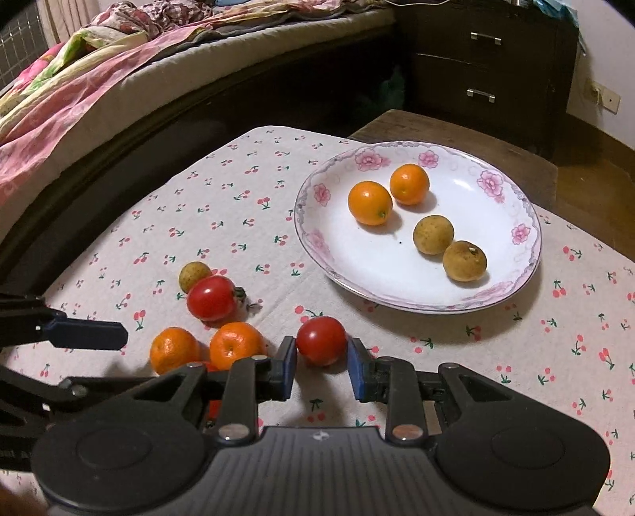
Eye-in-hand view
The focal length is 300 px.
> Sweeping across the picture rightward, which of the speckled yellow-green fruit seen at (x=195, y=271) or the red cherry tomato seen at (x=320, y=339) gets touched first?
The speckled yellow-green fruit
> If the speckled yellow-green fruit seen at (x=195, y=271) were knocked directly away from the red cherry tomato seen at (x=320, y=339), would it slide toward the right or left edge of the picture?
Left
